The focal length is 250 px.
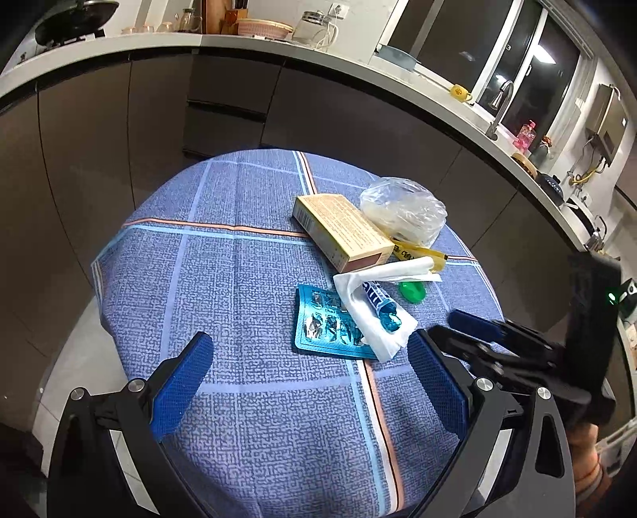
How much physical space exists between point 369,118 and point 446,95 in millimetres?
769

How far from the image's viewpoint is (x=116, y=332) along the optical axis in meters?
0.14

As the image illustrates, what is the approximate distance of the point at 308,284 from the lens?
0.789 feet

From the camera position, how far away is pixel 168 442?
0.360ft

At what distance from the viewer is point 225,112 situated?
73.7 centimetres

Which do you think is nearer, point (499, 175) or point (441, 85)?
point (499, 175)

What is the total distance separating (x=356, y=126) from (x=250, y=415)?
0.84m

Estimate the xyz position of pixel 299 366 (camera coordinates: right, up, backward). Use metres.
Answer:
(-0.011, -0.078, -0.182)

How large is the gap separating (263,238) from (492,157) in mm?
905

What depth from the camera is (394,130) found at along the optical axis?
0.70 metres

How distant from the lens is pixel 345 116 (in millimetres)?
702

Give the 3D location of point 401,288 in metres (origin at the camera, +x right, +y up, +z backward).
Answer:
(0.105, -0.025, -0.279)

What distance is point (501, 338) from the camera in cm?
16.3

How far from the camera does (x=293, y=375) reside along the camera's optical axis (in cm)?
17.5

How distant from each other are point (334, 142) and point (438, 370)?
845mm

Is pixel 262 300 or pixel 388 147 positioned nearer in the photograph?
pixel 262 300

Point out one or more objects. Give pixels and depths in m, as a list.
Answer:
- cloth [239, 278]: 0.216 m

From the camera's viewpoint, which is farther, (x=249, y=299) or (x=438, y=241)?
(x=438, y=241)
